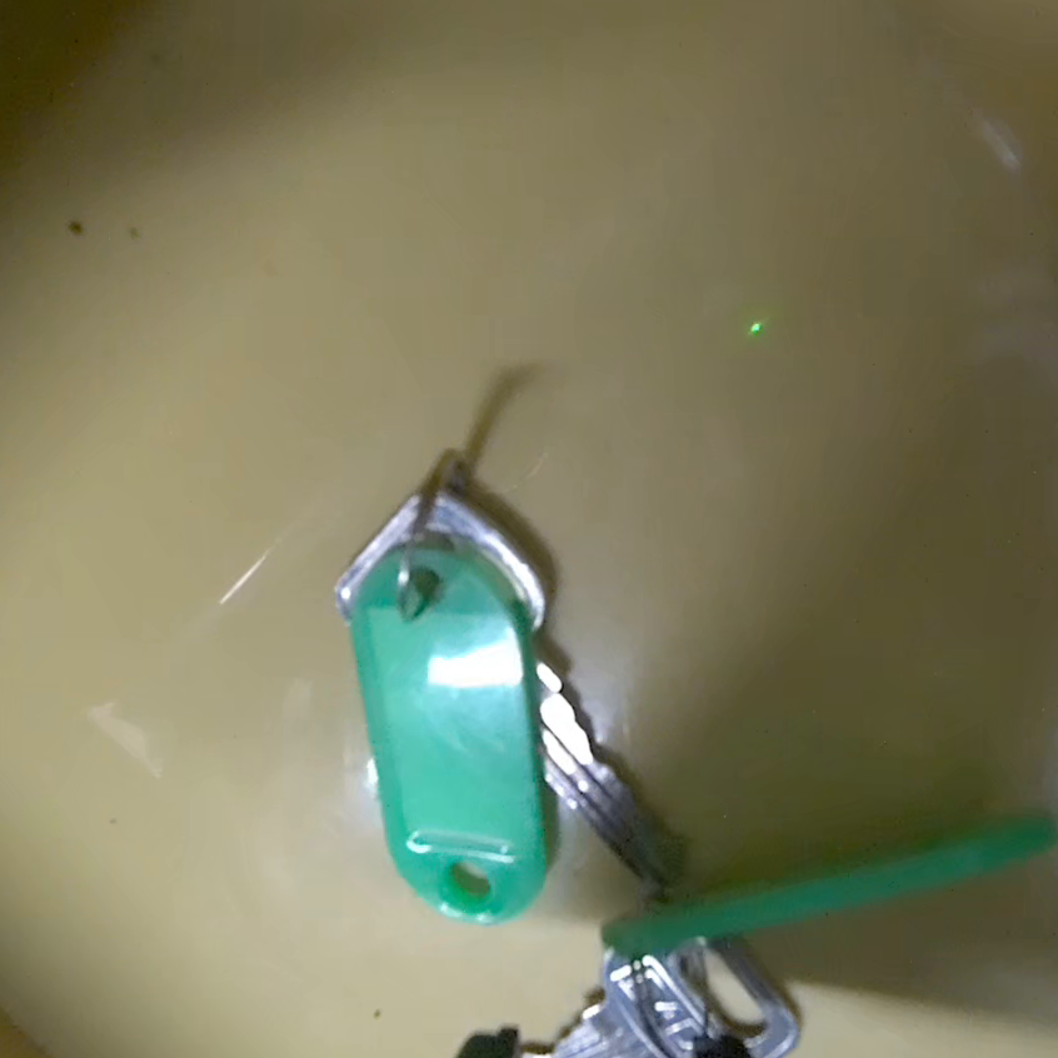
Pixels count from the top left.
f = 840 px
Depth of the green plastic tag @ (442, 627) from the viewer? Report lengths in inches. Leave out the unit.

3.8

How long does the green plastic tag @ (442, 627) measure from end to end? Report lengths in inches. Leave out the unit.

1.9

